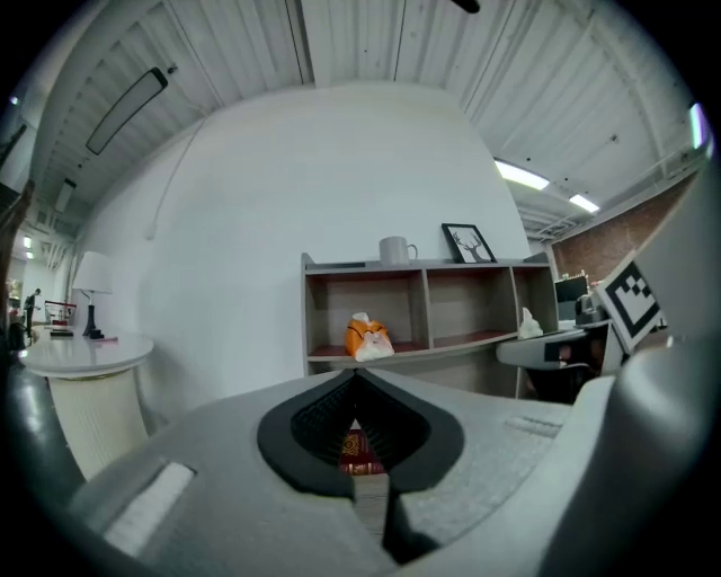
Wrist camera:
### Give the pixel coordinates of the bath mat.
No bath mat in view, so I can't say.

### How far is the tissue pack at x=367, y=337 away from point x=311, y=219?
0.467 metres

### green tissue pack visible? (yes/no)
no

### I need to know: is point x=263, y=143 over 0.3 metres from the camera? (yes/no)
yes

